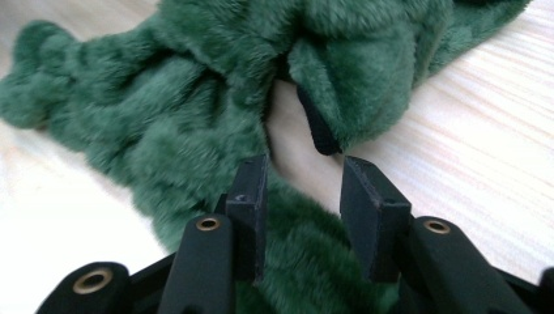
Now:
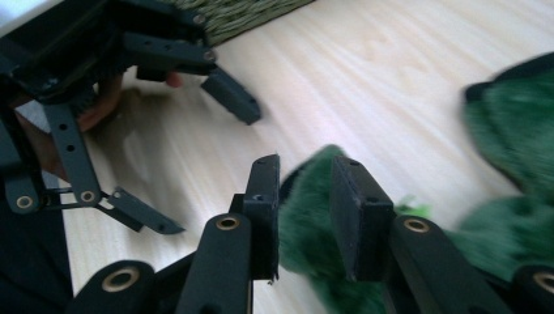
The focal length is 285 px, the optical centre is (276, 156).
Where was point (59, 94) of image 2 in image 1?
out of view
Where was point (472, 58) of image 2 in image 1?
out of view
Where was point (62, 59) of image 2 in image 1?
out of view
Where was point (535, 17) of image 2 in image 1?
out of view
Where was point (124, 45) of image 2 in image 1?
out of view
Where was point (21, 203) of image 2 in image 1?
moved
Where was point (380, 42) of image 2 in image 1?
out of view
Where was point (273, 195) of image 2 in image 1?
on the gripper
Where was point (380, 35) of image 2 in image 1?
out of view
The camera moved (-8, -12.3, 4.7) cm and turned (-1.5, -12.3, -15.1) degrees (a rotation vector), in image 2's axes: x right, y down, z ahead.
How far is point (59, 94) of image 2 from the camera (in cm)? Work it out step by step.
Same point in image 1: out of view, so can't triangulate
Estimated depth ~ 13.1 cm
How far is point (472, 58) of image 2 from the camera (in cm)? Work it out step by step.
Same point in image 1: out of view, so can't triangulate
Estimated depth ~ 19.5 cm
